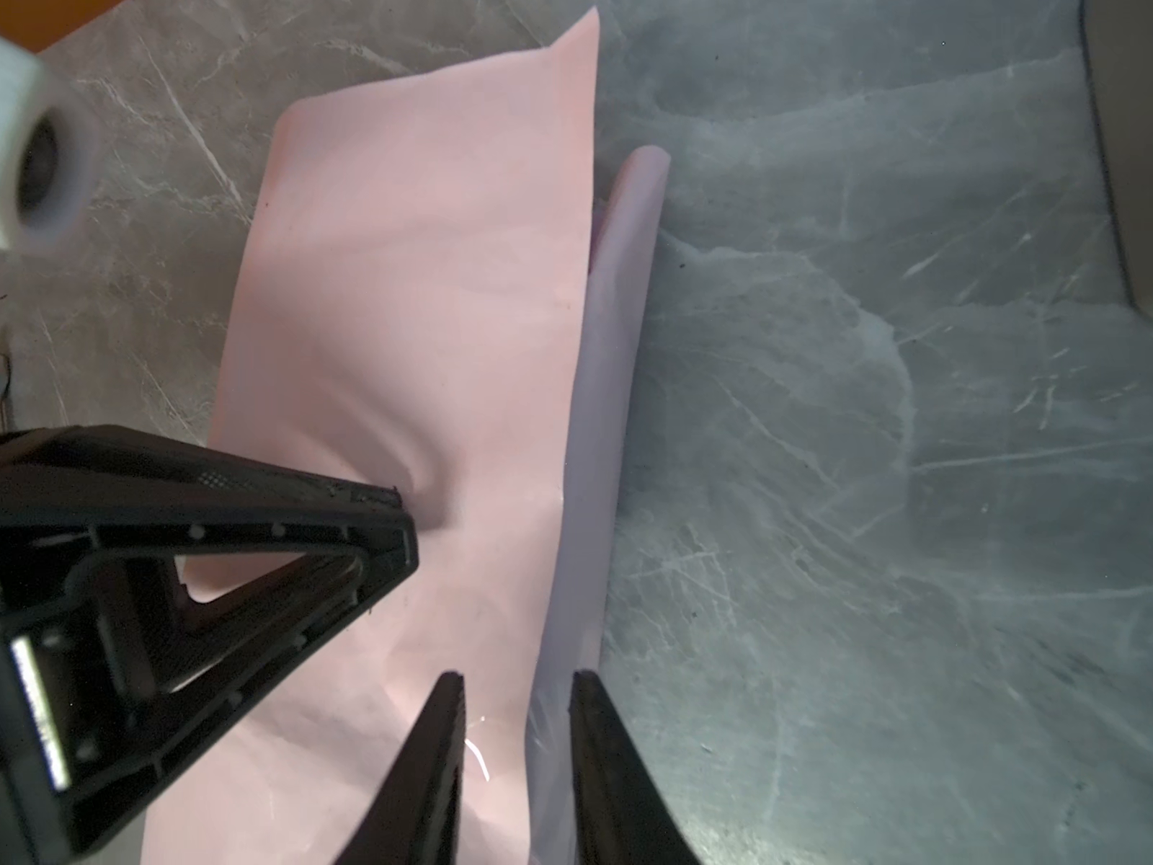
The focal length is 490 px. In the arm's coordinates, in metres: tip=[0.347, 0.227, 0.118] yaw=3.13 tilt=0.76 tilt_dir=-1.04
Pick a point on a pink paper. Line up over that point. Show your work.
Pink paper: at (403, 347)
Spot straight below the gripper: (557, 656)
Gap right in the image: about -0.047 m
Gap up in the image: about 0.078 m
Image right, in the arm's axes = (cos(yaw), sin(yaw)) = (cos(3.13), sin(3.13)) = (-1.000, 0.012)
Image up, in the arm's axes = (-sin(yaw), cos(yaw)) = (-0.012, -1.000)
Move = gap right * image right + gap up * image up = -0.047 * (-1.000, 0.012) + 0.078 * (-0.012, -1.000) = (0.046, -0.079) m
New position = tip + move = (0.347, 0.227) + (0.046, -0.079) = (0.393, 0.148) m
Distance to move = sqrt(0.046^2 + (-0.079)^2) = 0.091 m
Lined up before moving (within 0.02 m)? 0.091 >= 0.02, so no
